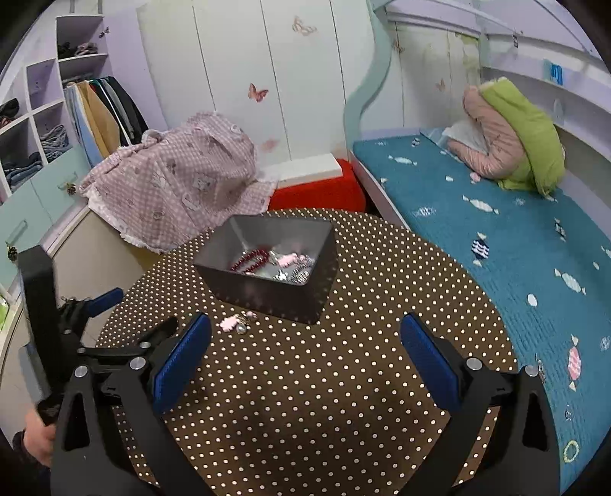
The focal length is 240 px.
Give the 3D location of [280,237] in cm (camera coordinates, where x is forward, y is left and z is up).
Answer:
(30.1, 3.2, 1.4)

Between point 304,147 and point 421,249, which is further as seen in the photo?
point 304,147

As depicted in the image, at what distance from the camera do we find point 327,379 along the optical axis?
0.631 feet

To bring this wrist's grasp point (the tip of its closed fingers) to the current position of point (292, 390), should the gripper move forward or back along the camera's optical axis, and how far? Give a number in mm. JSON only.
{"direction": "forward", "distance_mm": 60}

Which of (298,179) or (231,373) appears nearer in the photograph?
(231,373)

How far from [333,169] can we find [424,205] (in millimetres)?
580

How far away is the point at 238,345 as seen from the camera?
23.3cm

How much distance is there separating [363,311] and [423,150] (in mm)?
1314

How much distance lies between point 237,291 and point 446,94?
5.866 feet

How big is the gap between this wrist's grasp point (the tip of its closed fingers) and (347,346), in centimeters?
11.0

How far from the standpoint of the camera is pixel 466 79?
1.053m

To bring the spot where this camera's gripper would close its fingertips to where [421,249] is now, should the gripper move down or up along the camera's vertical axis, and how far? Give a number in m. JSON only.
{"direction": "up", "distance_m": 0.036}

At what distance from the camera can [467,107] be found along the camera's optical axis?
2.929ft

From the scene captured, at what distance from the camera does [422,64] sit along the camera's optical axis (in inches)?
40.71

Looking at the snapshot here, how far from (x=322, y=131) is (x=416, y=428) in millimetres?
1518

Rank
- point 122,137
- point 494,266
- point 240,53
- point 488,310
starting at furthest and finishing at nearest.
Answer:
point 240,53, point 122,137, point 494,266, point 488,310

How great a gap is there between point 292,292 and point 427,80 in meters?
1.676

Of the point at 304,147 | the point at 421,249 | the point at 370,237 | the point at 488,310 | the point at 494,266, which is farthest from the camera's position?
the point at 304,147

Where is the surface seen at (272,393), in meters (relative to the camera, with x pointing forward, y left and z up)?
(0.190, 0.030, -0.136)

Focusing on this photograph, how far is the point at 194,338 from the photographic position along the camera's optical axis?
0.292 ft

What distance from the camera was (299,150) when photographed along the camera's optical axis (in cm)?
144.1

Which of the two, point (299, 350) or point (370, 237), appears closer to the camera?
point (299, 350)

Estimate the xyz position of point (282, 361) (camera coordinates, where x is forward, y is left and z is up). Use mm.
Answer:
(213, 22, -111)

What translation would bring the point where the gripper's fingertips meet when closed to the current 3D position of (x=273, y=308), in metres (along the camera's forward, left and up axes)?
(0.114, 0.035, -0.027)

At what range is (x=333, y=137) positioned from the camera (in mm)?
1392

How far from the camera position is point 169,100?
106.8 centimetres

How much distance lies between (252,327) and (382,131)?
1.516m
